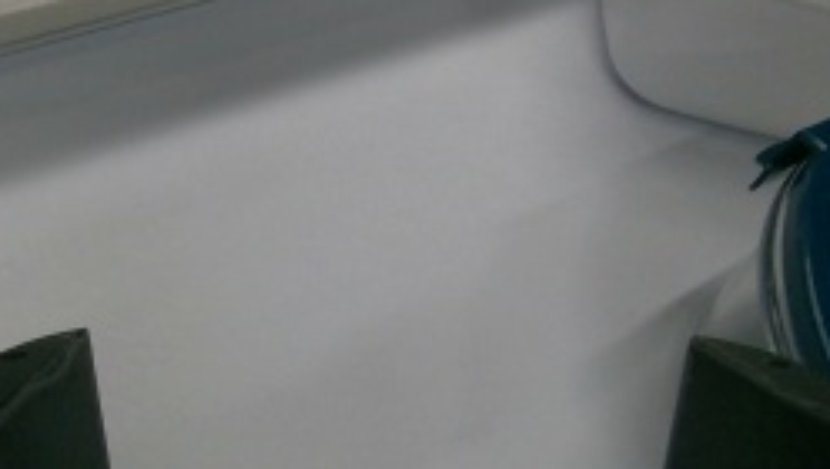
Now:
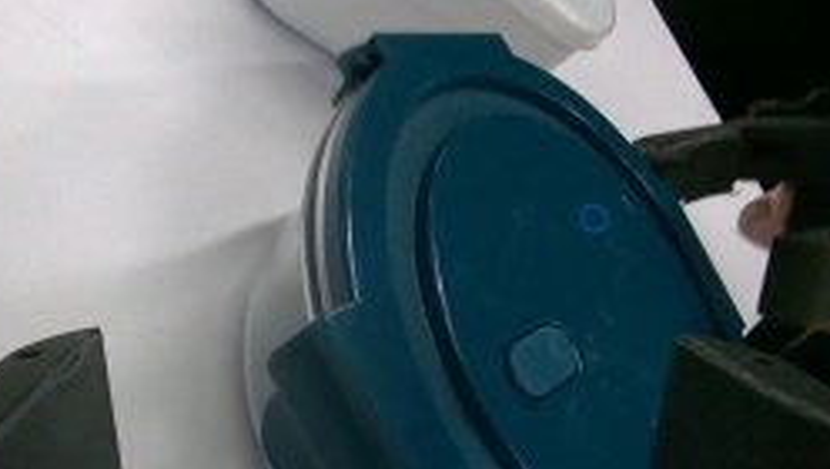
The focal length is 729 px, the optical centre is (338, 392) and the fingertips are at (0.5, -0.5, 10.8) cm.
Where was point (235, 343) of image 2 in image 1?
[676, 405]
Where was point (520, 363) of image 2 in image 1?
out of view
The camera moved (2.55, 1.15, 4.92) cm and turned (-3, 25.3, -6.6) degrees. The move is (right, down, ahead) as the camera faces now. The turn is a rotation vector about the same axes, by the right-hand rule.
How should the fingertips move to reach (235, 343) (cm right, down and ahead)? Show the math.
Match in image 1: (676, 405)
Lens distortion: small
With the camera's turn undone = (676, 405) rotated by (3, -25.3, 6.6) degrees = (332, 384)
Parallax in x = 332 - 235 = 97 px
Pixels from centre = 332 - 338 = -6 px
Depth = (focal length * move right - pixels from centre * move ahead) / parallax = (729 * 2.55 - (-6) * 4.92) / 97 = (1858.95 - (-29.52)) / 97 = 1888.47 / 97 = 19.5 cm
Right of the camera = (x - centre x) * depth / focal length = (235 - 338) * 19.5 / 729 = -2.8 cm
Down from the camera = (y - centre y) * depth / focal length = (343 - 392) * 19.5 / 729 = -1.3 cm
Offset = (right, down, depth) - fingertips = (-2.8, -1.3, 19.5) - (0.5, -0.5, 10.8) = (-3.3, -0.8, 8.7) cm
If I closed now, would that point be between the fingertips? no
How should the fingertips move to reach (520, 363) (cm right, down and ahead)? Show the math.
Match in image 1: out of view, so can't triangulate
Estimated depth ~ 14.0 cm
Right of the camera = (x - centre x) * depth / focal length = (520 - 338) * 14.0 / 729 = 3.5 cm
Down from the camera = (y - centre y) * depth / focal length = (363 - 392) * 14.0 / 729 = -0.6 cm
Offset = (right, down, depth) - fingertips = (3.5, -0.6, 14.0) - (0.5, -0.5, 10.8) = (3.0, -0.1, 3.2) cm
If I closed now, would that point be between the fingertips? no
